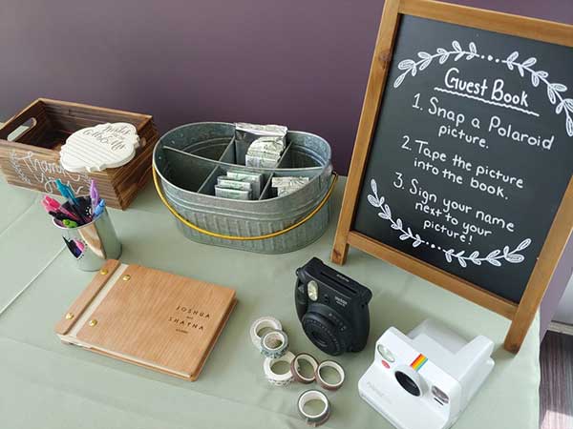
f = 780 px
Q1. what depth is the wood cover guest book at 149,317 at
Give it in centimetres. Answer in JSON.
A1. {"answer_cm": 102.8}

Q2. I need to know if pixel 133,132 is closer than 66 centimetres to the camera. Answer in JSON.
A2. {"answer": false}

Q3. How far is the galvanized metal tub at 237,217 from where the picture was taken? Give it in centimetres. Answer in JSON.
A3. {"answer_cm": 108.5}

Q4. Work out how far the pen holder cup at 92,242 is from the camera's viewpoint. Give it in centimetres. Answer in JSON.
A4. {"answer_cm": 108.3}

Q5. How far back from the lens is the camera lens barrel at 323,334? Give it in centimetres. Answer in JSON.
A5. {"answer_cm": 96.8}

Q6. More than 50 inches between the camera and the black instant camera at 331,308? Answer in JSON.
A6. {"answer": false}

